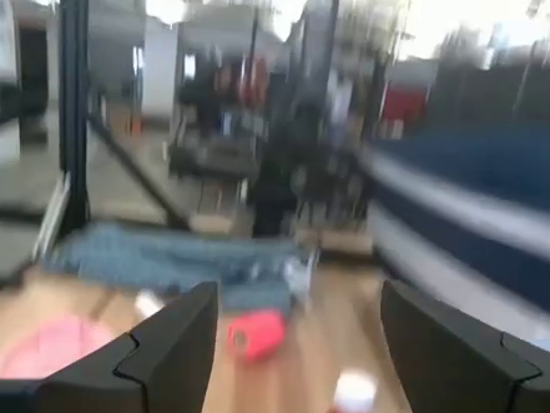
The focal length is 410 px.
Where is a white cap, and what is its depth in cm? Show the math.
Position in the image: (356, 387)
Opposite edges: (336, 391), (374, 398)
Apparent size = sqrt((374 - 336)^2 + (398 - 391)^2) = 39 px
Real size: about 2.8 cm
Distance = focal length * real size / apparent size = 410 * 2.8 / 39 = 29.4 cm
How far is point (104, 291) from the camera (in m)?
0.56
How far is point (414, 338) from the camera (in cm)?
8.7
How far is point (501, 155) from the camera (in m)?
0.61
